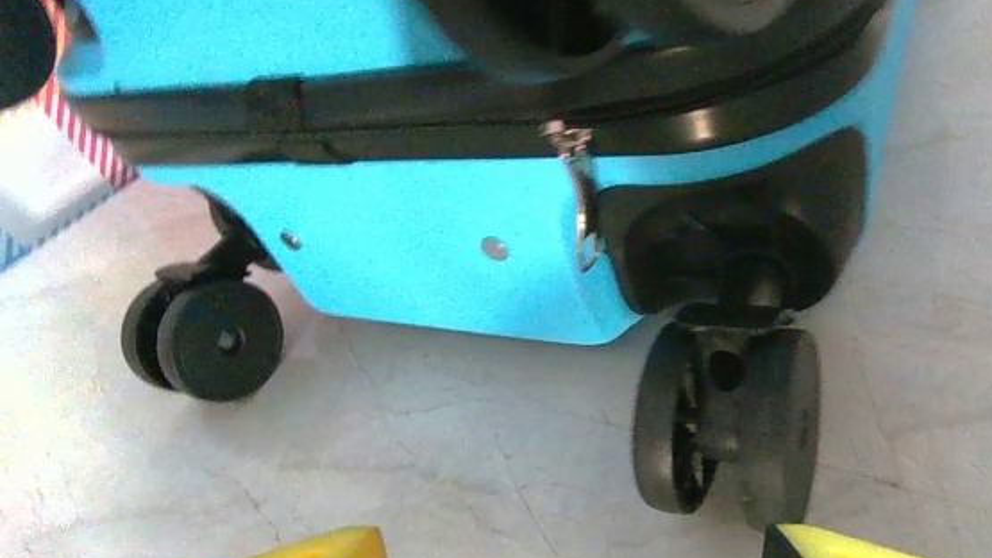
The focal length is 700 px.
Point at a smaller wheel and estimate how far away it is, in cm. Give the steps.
Pixel: (145, 312)
Opposite edges: (144, 381), (148, 286)
Size in pixels = √((148 − 144)² + (381 − 286)²) = 95 px
True size ≈ 4.2 cm
Distance from the camera = focal length × true size / size in pixels = 700 × 4.2 / 95 = 30.9 cm
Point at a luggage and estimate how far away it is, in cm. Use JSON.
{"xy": [689, 174], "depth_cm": 17.2}
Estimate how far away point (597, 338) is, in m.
0.243
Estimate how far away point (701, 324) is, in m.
0.186
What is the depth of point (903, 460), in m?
0.210
